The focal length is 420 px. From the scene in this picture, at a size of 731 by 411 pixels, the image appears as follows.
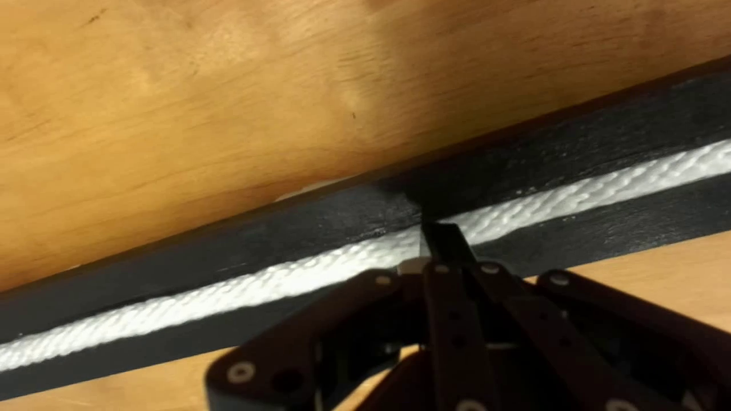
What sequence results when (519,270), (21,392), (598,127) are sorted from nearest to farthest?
(598,127) → (519,270) → (21,392)

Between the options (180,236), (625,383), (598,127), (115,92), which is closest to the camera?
(625,383)

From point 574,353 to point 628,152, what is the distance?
0.11 m

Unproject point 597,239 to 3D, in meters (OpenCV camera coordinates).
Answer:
(0.097, 0.013, 0.177)

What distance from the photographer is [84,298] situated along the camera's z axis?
0.742ft

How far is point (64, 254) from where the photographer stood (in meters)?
0.29

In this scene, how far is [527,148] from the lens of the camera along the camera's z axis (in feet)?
0.54

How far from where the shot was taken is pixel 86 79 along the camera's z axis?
23.0 centimetres

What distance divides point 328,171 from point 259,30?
8.0cm

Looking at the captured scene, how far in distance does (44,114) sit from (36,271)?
0.409ft

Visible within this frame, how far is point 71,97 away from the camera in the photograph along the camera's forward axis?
23.6 centimetres

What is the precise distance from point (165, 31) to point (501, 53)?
0.17m

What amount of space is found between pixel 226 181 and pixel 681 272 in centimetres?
27.1

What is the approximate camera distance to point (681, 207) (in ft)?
0.55

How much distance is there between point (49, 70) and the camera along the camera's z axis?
23.0 centimetres

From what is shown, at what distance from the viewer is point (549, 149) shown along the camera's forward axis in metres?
0.16

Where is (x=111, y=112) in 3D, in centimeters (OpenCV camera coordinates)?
(-14.5, -5.4, 23.8)

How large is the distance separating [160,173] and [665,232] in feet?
0.85

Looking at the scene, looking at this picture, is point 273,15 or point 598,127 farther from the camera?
point 273,15

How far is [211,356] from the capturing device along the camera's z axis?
1.043ft

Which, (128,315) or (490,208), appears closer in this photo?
(490,208)

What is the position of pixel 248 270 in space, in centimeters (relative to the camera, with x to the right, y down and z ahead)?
(-5.9, 3.1, 20.6)
